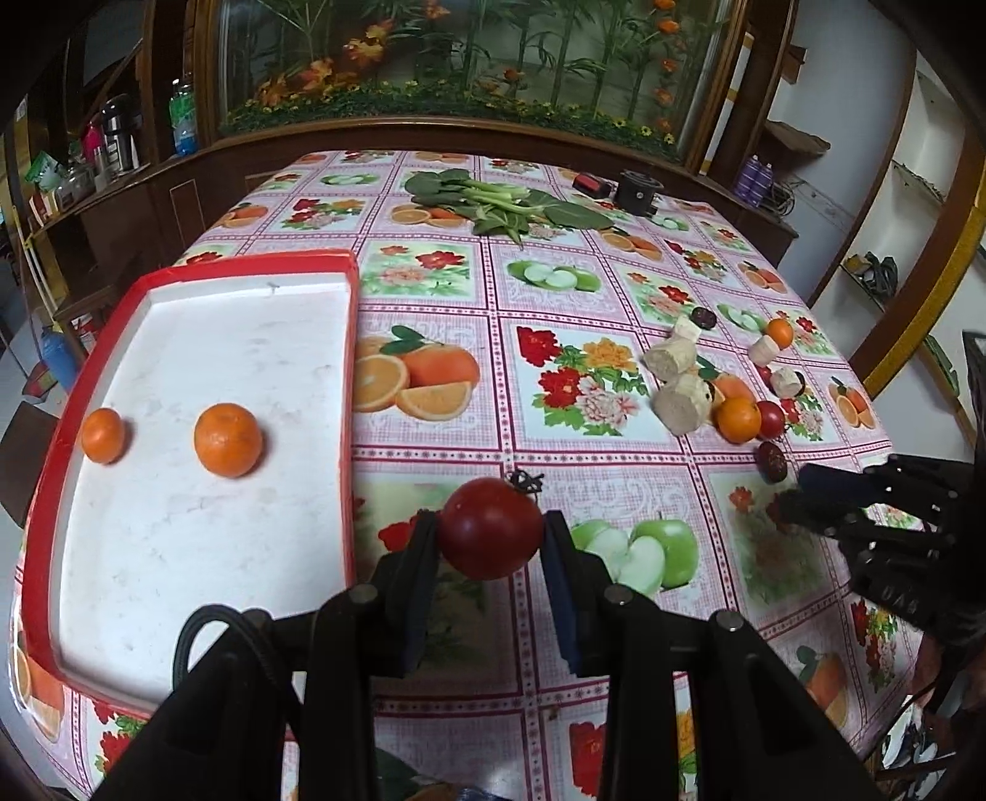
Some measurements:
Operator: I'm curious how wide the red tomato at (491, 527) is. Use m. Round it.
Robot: 0.03 metres
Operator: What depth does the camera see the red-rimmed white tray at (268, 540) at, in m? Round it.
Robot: 0.15 metres
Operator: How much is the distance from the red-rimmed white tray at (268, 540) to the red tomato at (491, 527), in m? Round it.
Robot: 0.11 metres
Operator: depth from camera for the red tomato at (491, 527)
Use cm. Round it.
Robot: 10 centimetres
